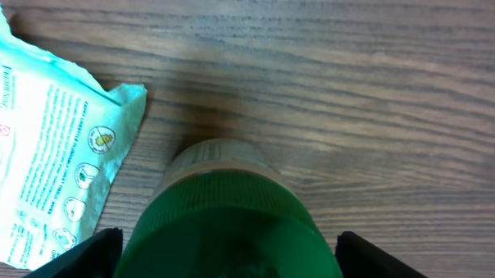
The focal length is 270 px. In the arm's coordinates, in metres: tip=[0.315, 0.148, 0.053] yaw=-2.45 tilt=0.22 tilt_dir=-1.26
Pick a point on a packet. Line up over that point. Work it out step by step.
Packet: pixel (55, 126)
Going straight down, the gripper lands at: (222, 184)
Gap right in the picture: about -0.074 m
Gap up in the picture: about 0.038 m
Picture right, in the arm's axes = (cos(yaw), sin(yaw)) = (cos(-2.45), sin(-2.45)) = (-0.770, -0.638)
Picture up, in the arm's axes = (-sin(yaw), cos(yaw)) = (0.638, -0.770)
Move = gap right * picture right + gap up * picture up = -0.074 * (-0.770, -0.638) + 0.038 * (0.638, -0.770) = (0.081, 0.018) m
Target = tip + move = (0.315, 0.148) + (0.081, 0.018) = (0.396, 0.166) m
Distance to move = sqrt(0.081^2 + 0.018^2) = 0.083 m
Lined up already (within 0.02 m)? 0.083 >= 0.02, so no
